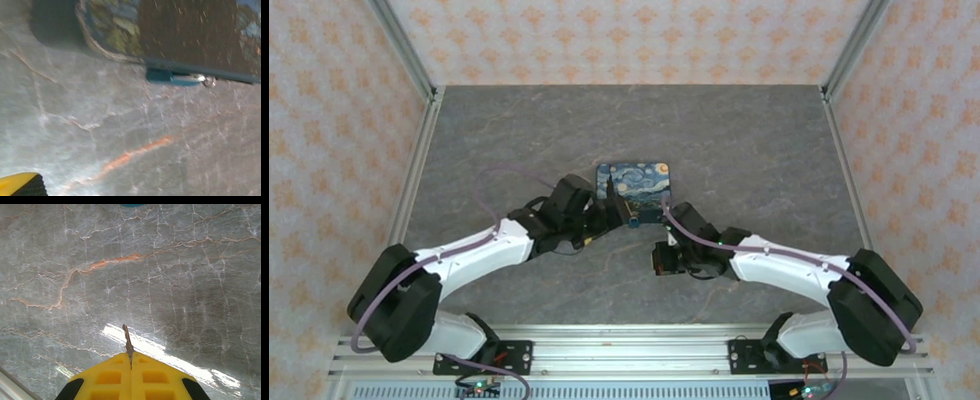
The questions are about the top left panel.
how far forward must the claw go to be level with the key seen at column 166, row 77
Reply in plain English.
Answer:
The forward distance from the fingertips along the tool axis to the key seen at column 166, row 77 is 8.4 cm.
